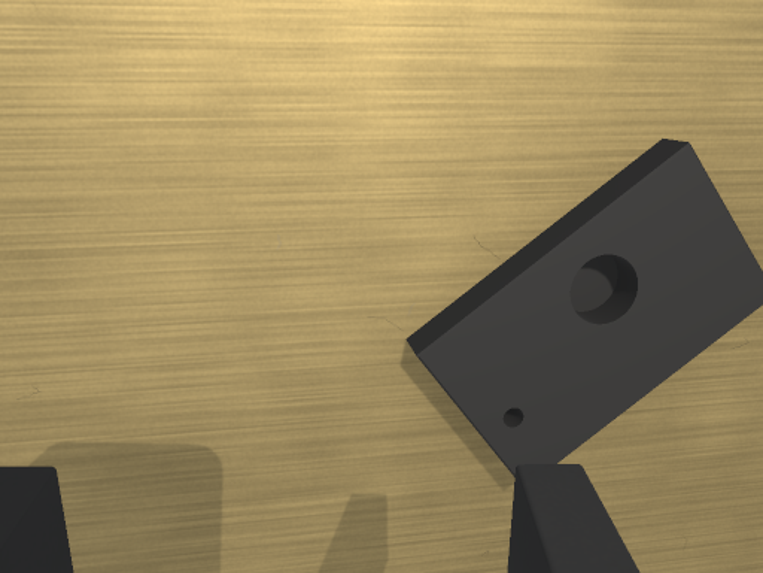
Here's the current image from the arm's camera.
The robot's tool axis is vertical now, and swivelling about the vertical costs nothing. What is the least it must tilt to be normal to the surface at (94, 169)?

0°

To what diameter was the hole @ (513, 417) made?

0.5 centimetres

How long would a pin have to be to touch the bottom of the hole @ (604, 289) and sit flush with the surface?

1.0 centimetres

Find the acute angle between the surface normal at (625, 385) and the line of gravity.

0°

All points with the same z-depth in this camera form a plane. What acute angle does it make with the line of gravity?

71°

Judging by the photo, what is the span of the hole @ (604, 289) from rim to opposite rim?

1.6 centimetres

